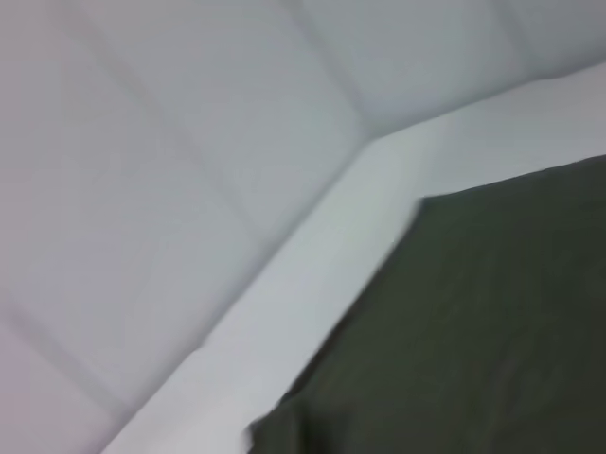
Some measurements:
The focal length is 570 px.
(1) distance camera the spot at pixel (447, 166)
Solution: It's roughly 0.902 m from the lens.
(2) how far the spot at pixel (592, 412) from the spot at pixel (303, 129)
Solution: About 0.831 m.
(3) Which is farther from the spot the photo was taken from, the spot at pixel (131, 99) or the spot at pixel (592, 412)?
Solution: That would be the spot at pixel (131, 99).
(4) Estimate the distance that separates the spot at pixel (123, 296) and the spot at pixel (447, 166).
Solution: I get 0.541 m.
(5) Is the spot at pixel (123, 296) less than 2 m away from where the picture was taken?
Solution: Yes.
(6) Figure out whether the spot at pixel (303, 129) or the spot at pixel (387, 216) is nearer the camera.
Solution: It looks like the spot at pixel (387, 216) is nearer.
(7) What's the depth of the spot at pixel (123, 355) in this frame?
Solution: 0.880 m, roughly.
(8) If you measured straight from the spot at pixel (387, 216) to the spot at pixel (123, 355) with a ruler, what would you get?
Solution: That's roughly 0.458 m.
